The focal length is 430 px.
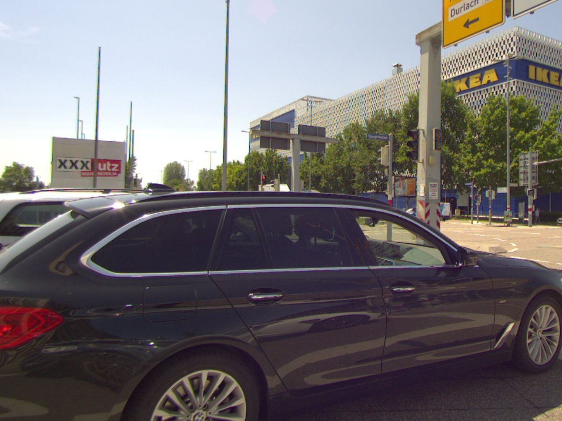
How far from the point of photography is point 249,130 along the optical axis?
88.5 ft

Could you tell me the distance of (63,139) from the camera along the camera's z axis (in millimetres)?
34222

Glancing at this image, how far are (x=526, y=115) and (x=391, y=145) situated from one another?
2906 centimetres

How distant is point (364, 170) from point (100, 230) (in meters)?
70.0

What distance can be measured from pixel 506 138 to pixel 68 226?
54.9 m

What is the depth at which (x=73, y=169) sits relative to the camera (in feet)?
113

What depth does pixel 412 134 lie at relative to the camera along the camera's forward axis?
431 inches

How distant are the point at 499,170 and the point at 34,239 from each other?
5272 centimetres

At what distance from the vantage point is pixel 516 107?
49.8 metres

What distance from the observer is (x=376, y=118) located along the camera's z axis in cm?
7462

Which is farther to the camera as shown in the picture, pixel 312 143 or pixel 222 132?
pixel 312 143

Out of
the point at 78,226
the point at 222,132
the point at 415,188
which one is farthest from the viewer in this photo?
the point at 222,132

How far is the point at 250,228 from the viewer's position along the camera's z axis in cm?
264

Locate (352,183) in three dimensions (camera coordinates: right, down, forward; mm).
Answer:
(12548, -4383, 73095)

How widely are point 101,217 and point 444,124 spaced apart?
62948 millimetres

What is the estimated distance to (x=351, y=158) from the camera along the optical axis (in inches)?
3084

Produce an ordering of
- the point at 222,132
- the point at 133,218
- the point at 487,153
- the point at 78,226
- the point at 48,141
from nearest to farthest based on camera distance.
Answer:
the point at 78,226
the point at 133,218
the point at 222,132
the point at 48,141
the point at 487,153

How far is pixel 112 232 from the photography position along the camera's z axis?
7.54ft

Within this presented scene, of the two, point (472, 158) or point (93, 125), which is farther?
point (472, 158)

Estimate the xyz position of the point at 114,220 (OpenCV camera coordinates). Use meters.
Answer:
(-0.87, 0.05, 2.36)

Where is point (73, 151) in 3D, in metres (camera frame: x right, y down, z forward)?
(-15.72, -4.36, 34.42)

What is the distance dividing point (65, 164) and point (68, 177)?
3.14 ft

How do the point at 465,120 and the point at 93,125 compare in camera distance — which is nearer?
the point at 93,125
